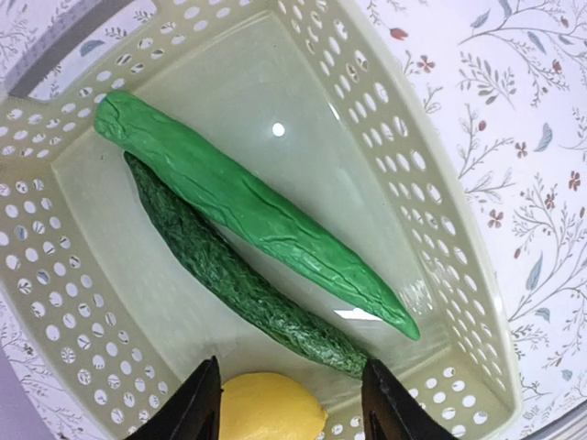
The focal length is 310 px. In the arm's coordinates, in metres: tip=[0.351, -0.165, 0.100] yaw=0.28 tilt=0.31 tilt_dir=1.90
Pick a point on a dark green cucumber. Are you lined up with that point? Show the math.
Dark green cucumber: pixel (198, 247)
Spot straight below the gripper: (294, 279)
Gap right in the image ≈ -0.052 m
Gap up in the image ≈ 0.026 m
Image right, in the arm's axes = (cos(yaw), sin(yaw)) = (cos(0.28), sin(0.28)) = (0.961, 0.276)
Image up, in the arm's axes = (-sin(yaw), cos(yaw)) = (-0.276, 0.961)
Move = gap right × image right + gap up × image up = -0.052 × (0.961, 0.276) + 0.026 × (-0.276, 0.961) = (-0.057, 0.011) m
New position = tip + move = (0.351, -0.165) + (-0.057, 0.011) = (0.294, -0.154) m
Distance to move = √((-0.057)² + 0.011²) = 0.058 m
Lined up (within 0.02 m)? 0.058 ≥ 0.02, so no
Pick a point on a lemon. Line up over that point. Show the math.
Lemon: pixel (266, 405)
Spot straight below the gripper: (294, 279)
Gap right in the image ≈ -0.016 m
Gap up in the image ≈ -0.067 m
Image right, in the arm's axes = (cos(yaw), sin(yaw)) = (cos(0.28), sin(0.28)) = (0.961, 0.276)
Image up, in the arm's axes = (-sin(yaw), cos(yaw)) = (-0.276, 0.961)
Move = gap right × image right + gap up × image up = -0.016 × (0.961, 0.276) + (-0.067) × (-0.276, 0.961) = (0.003, -0.069) m
New position = tip + move = (0.351, -0.165) + (0.003, -0.069) = (0.354, -0.234) m
Distance to move = √(0.003² + (-0.069)²) = 0.069 m
Lined up to begin with (within 0.02 m)? 0.069 ≥ 0.02, so no
